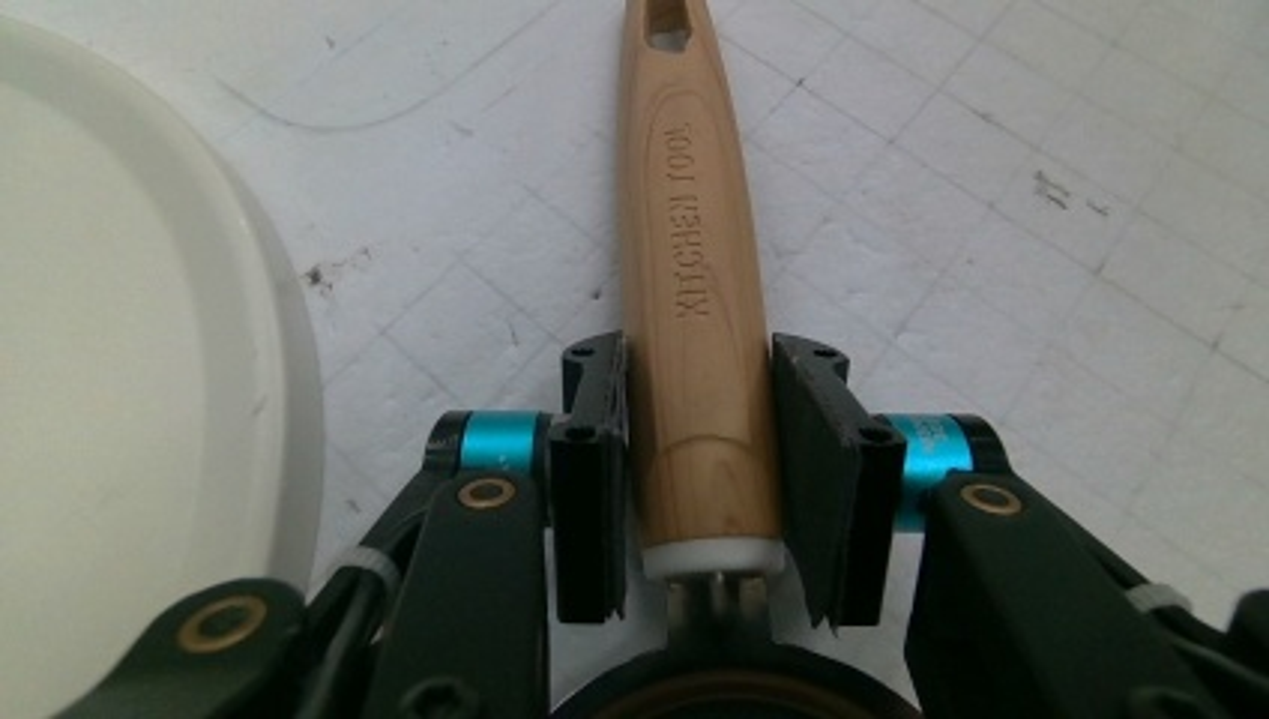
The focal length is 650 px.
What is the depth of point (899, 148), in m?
0.136
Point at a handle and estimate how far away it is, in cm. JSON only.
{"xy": [695, 226], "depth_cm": 9.8}
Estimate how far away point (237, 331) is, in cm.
10.6
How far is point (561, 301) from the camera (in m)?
0.121
